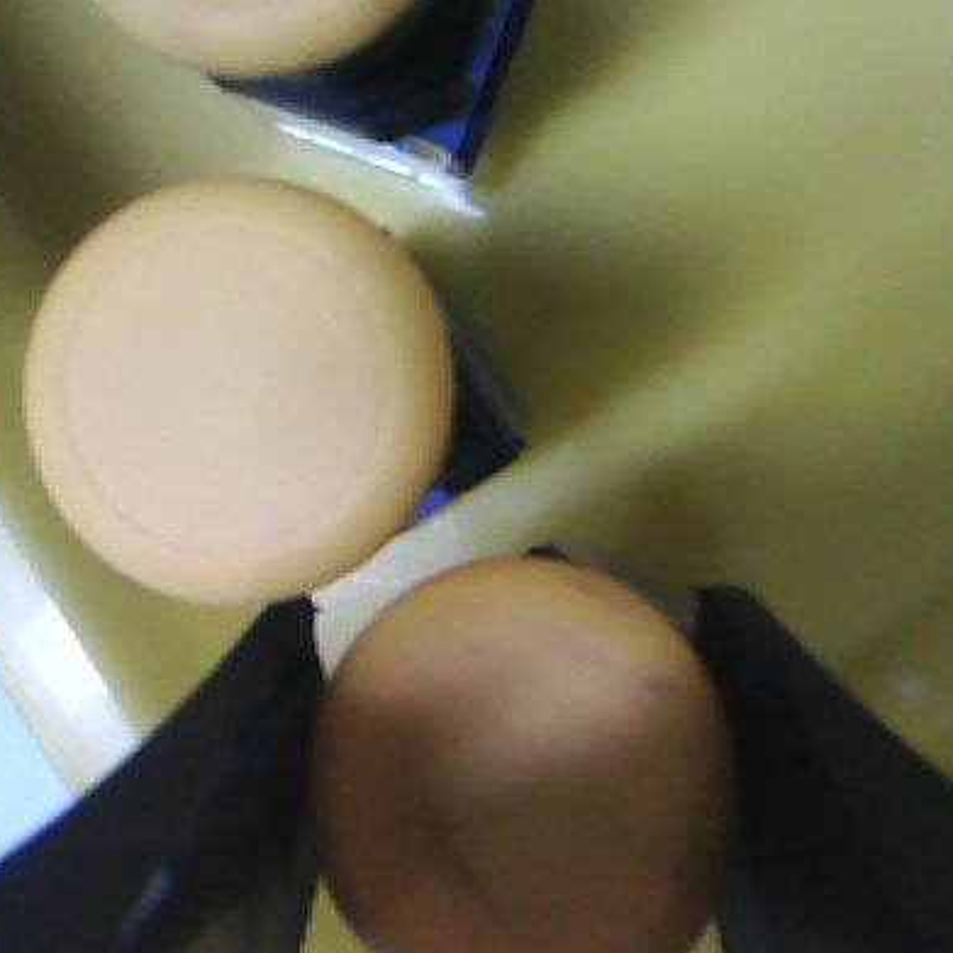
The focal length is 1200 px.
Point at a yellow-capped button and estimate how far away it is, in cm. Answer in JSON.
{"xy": [237, 374], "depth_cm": 10.7}
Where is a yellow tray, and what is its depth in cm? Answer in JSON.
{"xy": [866, 266], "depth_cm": 17.8}
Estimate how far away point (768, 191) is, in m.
0.180
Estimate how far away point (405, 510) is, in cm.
10.9
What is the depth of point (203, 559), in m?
0.107
